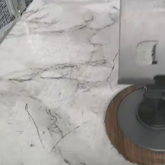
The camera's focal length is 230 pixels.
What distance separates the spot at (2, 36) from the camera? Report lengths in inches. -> 18.0 inches
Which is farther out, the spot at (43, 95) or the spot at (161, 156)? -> the spot at (43, 95)
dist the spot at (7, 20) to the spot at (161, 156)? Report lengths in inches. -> 16.3 inches
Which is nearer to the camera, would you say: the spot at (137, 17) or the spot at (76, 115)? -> the spot at (137, 17)
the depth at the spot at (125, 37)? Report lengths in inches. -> 6.5 inches
